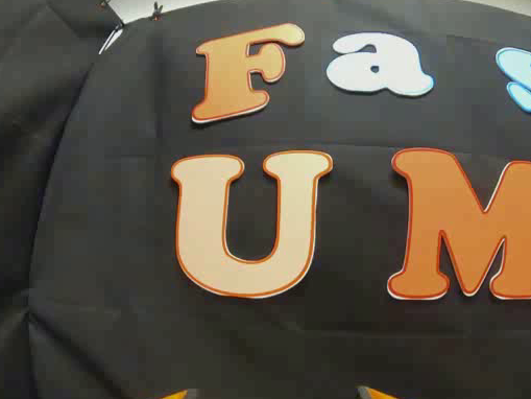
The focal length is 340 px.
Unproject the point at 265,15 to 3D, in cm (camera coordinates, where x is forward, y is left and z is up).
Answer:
(78.0, 0.3, 56.9)

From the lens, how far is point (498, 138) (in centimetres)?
58.2

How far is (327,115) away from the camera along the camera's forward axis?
2.146 ft

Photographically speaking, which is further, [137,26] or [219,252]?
[137,26]

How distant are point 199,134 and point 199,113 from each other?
61 millimetres

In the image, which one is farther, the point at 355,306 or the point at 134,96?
the point at 134,96

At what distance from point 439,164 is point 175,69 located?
659 mm

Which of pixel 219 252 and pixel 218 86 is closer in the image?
pixel 219 252

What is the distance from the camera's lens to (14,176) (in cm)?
58.0

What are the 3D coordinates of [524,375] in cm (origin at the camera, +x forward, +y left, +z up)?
(44.1, -54.5, -38.1)

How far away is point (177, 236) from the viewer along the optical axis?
2.075 ft

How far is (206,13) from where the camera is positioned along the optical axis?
0.832 metres

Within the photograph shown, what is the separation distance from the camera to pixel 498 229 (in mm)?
513

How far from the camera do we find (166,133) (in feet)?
2.363

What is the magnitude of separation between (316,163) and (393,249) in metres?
0.228

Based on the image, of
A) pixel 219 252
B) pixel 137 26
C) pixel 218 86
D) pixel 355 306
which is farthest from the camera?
pixel 137 26

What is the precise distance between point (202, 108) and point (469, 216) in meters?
0.606

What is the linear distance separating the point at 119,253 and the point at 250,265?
0.901 feet

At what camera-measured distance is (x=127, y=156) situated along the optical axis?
27.70 inches

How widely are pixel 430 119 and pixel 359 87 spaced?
16.5 centimetres

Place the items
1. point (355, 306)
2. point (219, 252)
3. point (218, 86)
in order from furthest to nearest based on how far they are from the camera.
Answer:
point (218, 86) → point (219, 252) → point (355, 306)

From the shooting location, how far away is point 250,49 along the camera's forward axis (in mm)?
761

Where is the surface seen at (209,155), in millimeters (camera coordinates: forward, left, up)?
(678, 115, 106)
